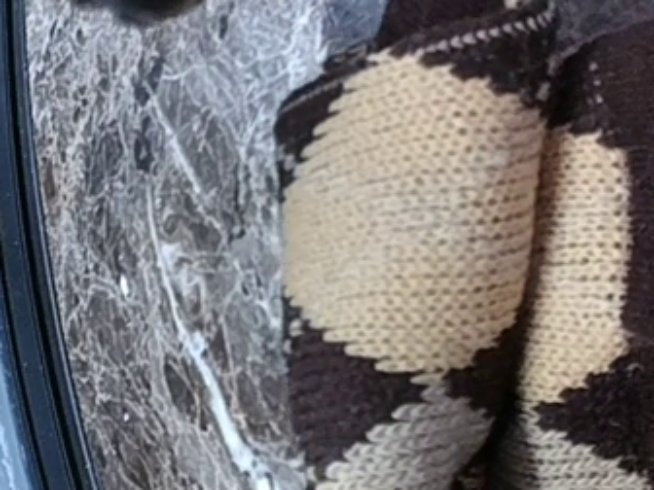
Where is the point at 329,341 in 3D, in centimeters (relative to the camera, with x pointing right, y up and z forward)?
(0.0, -1.0, 7.0)

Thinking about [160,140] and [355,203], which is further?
[160,140]

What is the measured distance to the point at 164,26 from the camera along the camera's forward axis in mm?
148

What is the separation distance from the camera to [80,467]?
0.18m

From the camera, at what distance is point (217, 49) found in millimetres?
134

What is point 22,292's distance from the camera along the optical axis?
209mm

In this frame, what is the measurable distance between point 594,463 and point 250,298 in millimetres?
77

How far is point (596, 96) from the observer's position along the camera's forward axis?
6.5cm

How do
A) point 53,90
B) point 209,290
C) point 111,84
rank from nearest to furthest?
1. point 209,290
2. point 111,84
3. point 53,90

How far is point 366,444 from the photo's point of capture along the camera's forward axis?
0.217 ft

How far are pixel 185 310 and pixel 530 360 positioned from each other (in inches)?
3.54

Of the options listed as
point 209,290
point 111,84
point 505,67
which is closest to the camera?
point 505,67

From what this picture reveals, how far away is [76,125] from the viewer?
17.8 cm

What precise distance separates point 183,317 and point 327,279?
0.261ft

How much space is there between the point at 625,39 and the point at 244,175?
80 millimetres

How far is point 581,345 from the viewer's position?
65mm

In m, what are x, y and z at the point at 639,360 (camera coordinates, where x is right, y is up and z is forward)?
(0.032, -0.012, 0.062)

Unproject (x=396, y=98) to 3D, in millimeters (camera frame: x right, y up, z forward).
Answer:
(7, 15, 66)

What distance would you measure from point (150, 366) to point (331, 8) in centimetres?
9.1

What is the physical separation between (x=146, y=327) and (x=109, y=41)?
7.6 centimetres

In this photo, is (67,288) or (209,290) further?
(67,288)

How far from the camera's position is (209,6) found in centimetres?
13.6

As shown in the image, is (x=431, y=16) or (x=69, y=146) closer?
(x=431, y=16)
